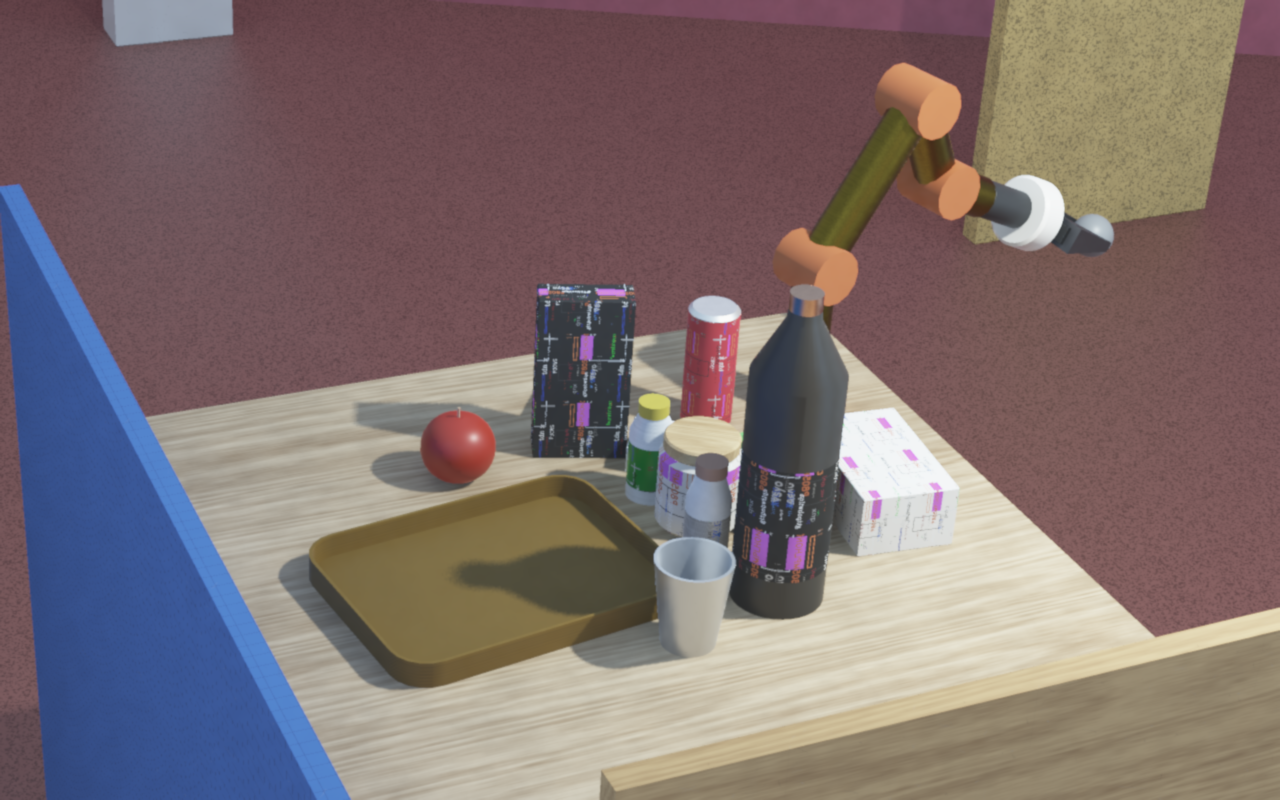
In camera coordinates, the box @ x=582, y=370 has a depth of 2.4 m.
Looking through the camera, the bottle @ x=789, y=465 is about 2.1 m away.
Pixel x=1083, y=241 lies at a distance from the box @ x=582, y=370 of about 0.6 m.
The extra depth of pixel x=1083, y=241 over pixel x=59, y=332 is 0.5 m.
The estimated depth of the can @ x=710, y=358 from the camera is 2.4 m.
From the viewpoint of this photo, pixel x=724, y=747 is 1.4 m away.
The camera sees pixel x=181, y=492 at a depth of 1.8 m.
